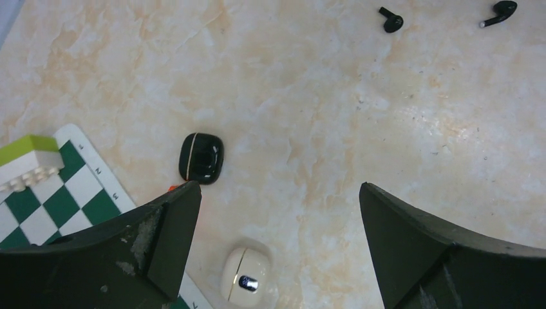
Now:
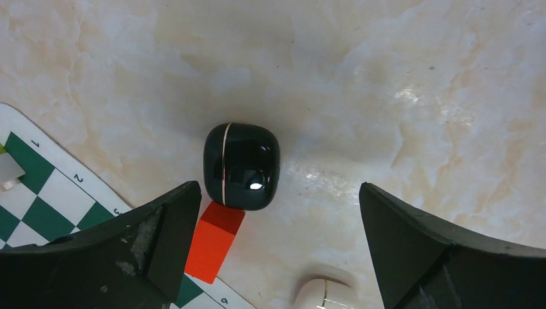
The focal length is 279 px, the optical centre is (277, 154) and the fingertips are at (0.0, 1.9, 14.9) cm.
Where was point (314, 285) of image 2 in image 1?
[237, 253]
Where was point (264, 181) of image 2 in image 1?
[212, 172]
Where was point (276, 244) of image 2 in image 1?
[217, 221]
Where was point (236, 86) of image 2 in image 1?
[206, 117]
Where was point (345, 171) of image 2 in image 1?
[261, 166]
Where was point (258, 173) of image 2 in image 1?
[210, 168]
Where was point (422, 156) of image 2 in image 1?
[303, 157]
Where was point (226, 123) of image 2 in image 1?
[196, 133]
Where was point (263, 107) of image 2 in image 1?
[218, 128]
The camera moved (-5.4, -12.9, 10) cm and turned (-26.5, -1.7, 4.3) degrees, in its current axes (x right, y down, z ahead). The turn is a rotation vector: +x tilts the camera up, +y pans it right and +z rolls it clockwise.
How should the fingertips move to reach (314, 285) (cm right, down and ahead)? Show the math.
Match in image 1: (237, 253)
Lens distortion: small
Corrected for the turn = (237, 253) rotated by (26.5, 1.7, -4.3) degrees = (250, 122)
Shift in y = 122 - 285 = -163 px
Pixels from centre = 122 - 154 = -32 px
Depth = (focal length × move down - pixels from centre × move ahead) / shift = (279 × (-12.9) - (-32) × 10) / (-163) = (-3599.1 - (-320)) / (-163) = -3279.1 / (-163) = 20.1 cm
Right of the camera = (x - centre x) × depth / focal length = (314 - 277) × 20.1 / 279 = 2.7 cm
Down from the camera = (y - centre y) × depth / focal length = (285 - 154) × 20.1 / 279 = 9.4 cm
From the fingertips = (right, down, depth) - fingertips = (2.7, 9.4, 20.1) - (0.0, 1.9, 14.9) = (2.7, 7.5, 5.2) cm
Would the fingertips close on that exact spot? no
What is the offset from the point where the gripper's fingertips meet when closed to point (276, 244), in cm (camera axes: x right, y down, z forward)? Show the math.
Match in image 1: (217, 221)
Lens distortion: small
Corrected for the turn = (217, 221) rotated by (26.5, 1.7, -4.3) degrees = (226, 94)
Shift in y = 94 - 244 = -150 px
Pixels from centre = 94 - 154 = -60 px
Depth = (focal length × move down - pixels from centre × move ahead) / shift = (279 × (-12.9) - (-60) × 10) / (-150) = (-3599.1 - (-600)) / (-150) = -2999.1 / (-150) = 20.0 cm
Right of the camera = (x - centre x) × depth / focal length = (276 - 277) × 20.0 / 279 = -0.1 cm
Down from the camera = (y - centre y) × depth / focal length = (244 - 154) × 20.0 / 279 = 6.5 cm
From the fingertips = (right, down, depth) - fingertips = (-0.1, 6.5, 20.0) - (0.0, 1.9, 14.9) = (-0.1, 4.6, 5.1) cm
Would the fingertips close on that exact spot? no
